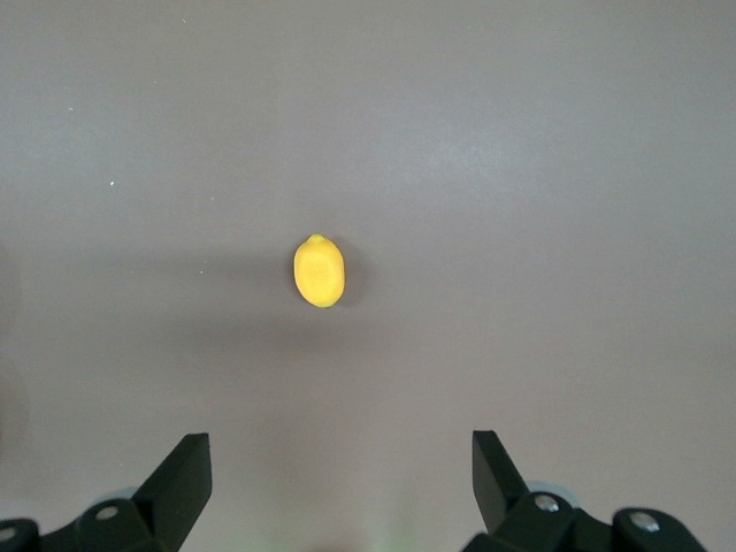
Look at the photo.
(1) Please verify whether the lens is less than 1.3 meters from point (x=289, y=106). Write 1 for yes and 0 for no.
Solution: 1
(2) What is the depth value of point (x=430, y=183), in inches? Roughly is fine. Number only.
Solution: 22
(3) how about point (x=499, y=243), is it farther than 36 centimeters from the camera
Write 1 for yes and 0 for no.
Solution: 1
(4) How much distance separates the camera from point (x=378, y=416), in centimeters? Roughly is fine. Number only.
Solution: 62
